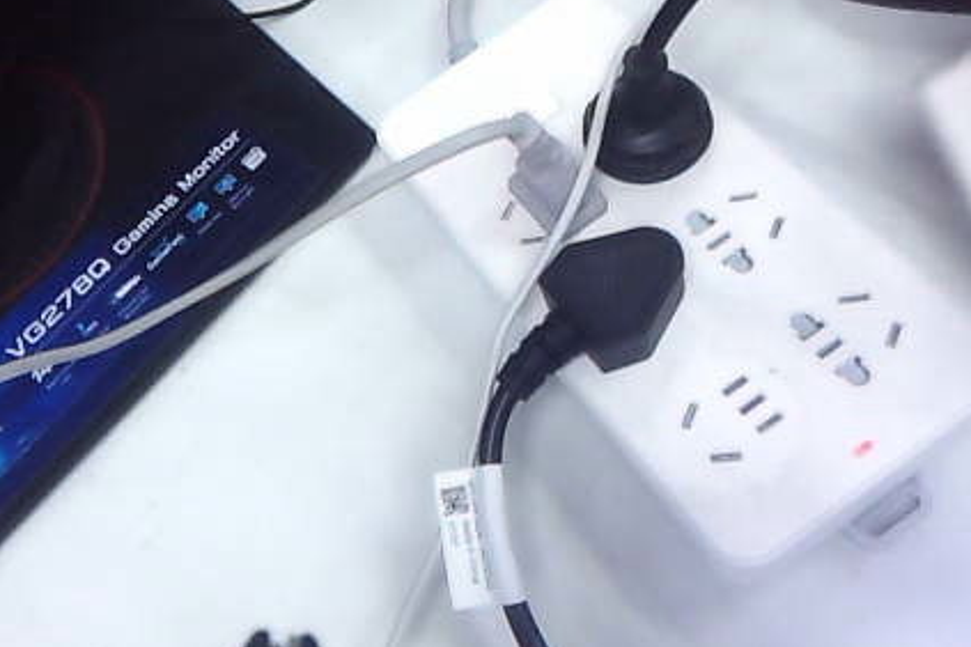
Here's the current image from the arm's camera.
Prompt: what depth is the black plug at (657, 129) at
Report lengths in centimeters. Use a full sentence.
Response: The black plug at (657, 129) sits 31.1 centimeters from the camera.

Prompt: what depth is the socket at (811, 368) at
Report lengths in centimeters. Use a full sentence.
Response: The socket at (811, 368) sits 27.4 centimeters from the camera.

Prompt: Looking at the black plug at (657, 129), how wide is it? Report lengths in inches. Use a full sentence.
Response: The width of the black plug at (657, 129) is 1.2 inches.

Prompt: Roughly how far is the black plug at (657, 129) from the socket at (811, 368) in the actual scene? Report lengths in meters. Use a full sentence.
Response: The black plug at (657, 129) and the socket at (811, 368) sit about 0.082 meters from each other.

